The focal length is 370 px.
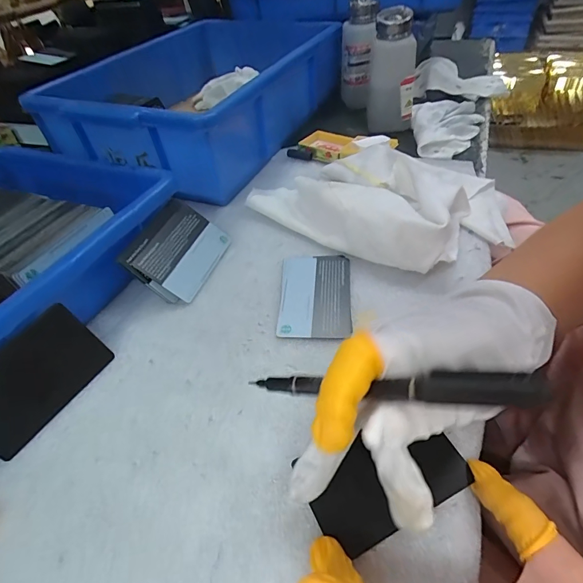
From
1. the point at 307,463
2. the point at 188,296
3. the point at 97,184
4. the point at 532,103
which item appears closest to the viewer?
the point at 307,463

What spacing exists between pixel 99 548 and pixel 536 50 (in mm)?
2753

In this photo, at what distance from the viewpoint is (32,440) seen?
0.765 feet

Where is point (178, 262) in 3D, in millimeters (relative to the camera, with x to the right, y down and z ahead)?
(-95, -24, 314)

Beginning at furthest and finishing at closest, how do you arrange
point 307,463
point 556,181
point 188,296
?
1. point 556,181
2. point 188,296
3. point 307,463

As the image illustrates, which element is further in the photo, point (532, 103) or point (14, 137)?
point (532, 103)

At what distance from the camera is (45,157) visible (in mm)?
377

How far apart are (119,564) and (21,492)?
0.255 ft

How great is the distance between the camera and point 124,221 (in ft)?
0.95

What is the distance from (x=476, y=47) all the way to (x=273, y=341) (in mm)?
692

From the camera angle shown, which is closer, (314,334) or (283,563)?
(283,563)

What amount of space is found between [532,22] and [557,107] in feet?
1.89

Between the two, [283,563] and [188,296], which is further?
[188,296]

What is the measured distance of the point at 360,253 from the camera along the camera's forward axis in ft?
1.03

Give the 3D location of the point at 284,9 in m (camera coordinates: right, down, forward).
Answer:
(-0.010, -0.395, 0.523)

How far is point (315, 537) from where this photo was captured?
18.7 centimetres

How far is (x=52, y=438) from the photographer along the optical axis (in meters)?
0.23

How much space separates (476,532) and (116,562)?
178mm

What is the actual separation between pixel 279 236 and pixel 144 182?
13.7 centimetres

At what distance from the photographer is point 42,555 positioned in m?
0.19

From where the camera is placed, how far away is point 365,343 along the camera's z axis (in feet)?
0.55

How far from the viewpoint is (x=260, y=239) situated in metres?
0.35

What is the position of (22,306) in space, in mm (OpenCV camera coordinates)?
(-169, 10, 235)
